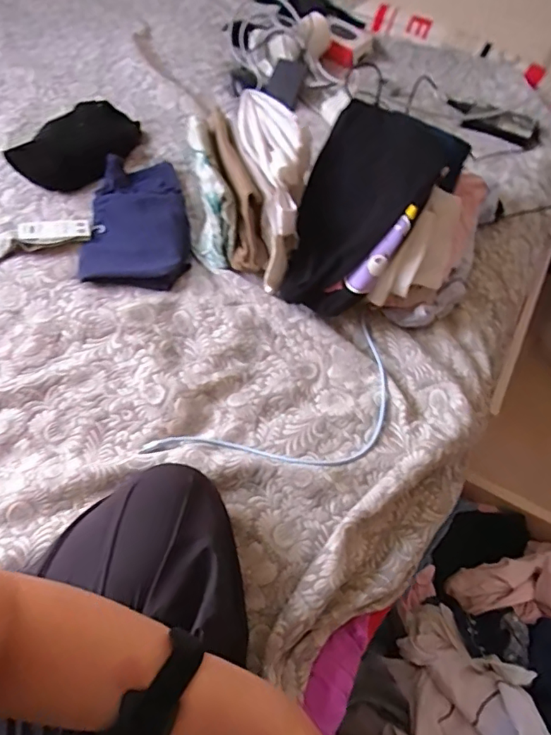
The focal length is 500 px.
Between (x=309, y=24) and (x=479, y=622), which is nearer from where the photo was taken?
(x=479, y=622)

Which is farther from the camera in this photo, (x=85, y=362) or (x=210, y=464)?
(x=85, y=362)

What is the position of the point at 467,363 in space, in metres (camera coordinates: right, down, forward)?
(0.285, -0.006, 0.747)

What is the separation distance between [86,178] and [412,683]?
989 mm

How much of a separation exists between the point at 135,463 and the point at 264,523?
17.4 cm

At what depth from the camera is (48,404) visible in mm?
669

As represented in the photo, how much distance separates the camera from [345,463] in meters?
0.656

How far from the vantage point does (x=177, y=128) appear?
1033mm

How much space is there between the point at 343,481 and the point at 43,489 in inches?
14.30

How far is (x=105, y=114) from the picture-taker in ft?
3.189

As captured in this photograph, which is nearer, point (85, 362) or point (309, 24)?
point (85, 362)

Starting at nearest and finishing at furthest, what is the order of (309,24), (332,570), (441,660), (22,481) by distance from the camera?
1. (332,570)
2. (22,481)
3. (441,660)
4. (309,24)

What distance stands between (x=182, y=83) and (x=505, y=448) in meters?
1.264

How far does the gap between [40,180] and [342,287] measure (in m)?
0.603

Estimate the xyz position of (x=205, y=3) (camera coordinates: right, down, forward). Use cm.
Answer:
(-18.0, -92.9, 129.0)

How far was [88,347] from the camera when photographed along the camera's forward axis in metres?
0.740

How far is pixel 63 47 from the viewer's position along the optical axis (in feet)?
3.893

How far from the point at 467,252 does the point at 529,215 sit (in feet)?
0.866

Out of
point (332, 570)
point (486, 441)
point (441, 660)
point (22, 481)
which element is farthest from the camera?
point (486, 441)

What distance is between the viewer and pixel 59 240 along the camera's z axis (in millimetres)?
828

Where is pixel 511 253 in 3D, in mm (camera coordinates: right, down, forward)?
(412, -198, 882)

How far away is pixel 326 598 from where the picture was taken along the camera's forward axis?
1.727ft

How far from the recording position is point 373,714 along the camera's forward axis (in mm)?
738
